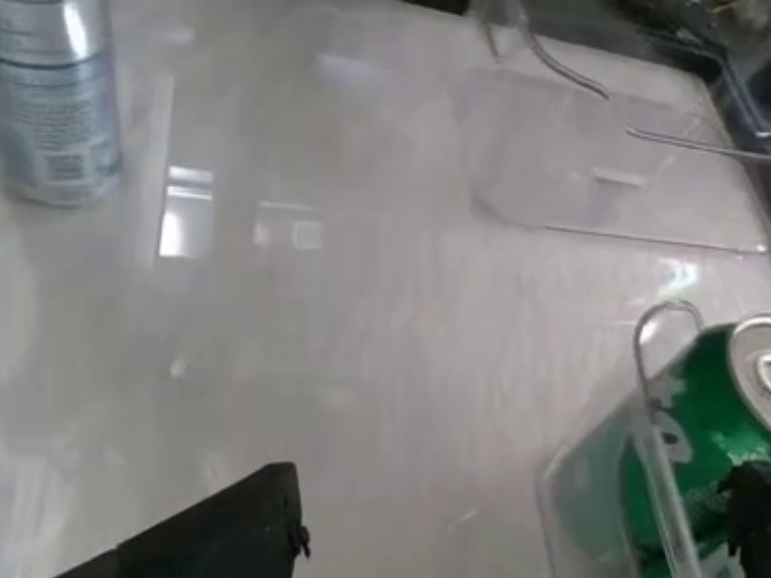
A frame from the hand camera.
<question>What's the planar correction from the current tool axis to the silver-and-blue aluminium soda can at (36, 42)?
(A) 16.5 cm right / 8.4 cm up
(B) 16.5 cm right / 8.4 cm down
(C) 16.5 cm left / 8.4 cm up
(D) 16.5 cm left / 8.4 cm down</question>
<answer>C</answer>
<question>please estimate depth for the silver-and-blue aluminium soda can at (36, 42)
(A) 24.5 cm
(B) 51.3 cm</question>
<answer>A</answer>
